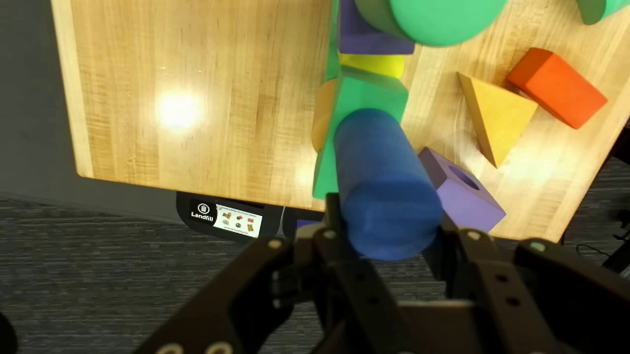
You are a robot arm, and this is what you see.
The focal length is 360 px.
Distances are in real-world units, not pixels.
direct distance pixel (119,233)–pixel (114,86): 153.6 cm
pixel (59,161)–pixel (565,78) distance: 179.7 cm
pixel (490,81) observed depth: 37.0 cm
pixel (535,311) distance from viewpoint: 8.3 cm
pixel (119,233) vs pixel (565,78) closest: pixel (565,78)
